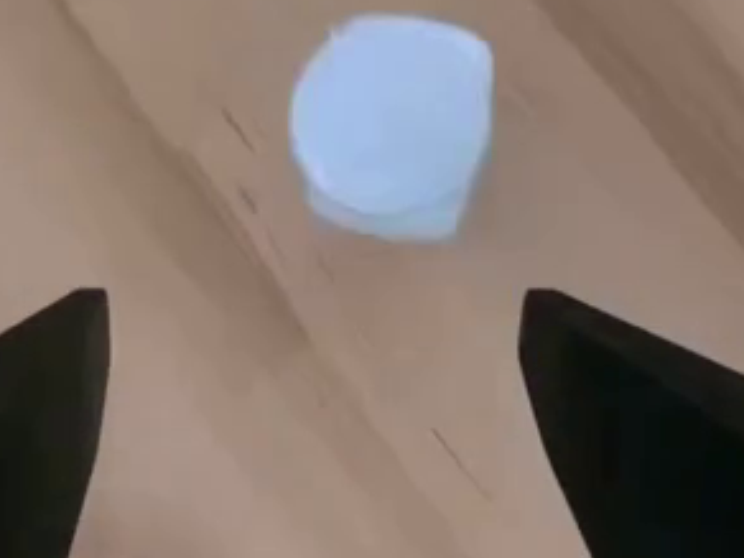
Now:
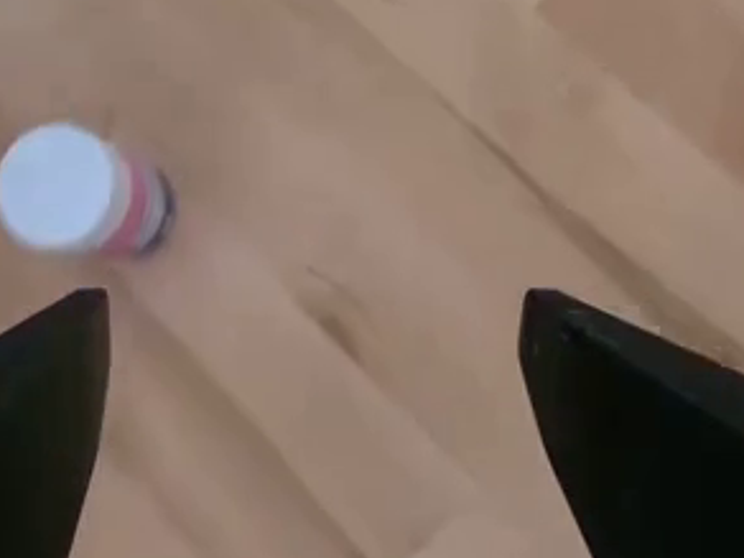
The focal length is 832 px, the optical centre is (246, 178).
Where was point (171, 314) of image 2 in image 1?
out of view
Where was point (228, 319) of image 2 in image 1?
out of view
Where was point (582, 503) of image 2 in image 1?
on the gripper
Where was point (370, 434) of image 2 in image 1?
out of view
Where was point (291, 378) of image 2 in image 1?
out of view
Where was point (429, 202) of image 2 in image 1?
out of view
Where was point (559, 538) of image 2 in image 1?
out of view
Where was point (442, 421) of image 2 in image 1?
out of view
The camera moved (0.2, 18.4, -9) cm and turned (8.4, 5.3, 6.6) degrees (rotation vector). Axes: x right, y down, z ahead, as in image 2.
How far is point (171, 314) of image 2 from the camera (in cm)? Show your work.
In image 1: out of view, so can't triangulate
Depth ≈ 31.7 cm
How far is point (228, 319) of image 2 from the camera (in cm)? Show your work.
In image 1: out of view, so can't triangulate
Depth ≈ 31.3 cm
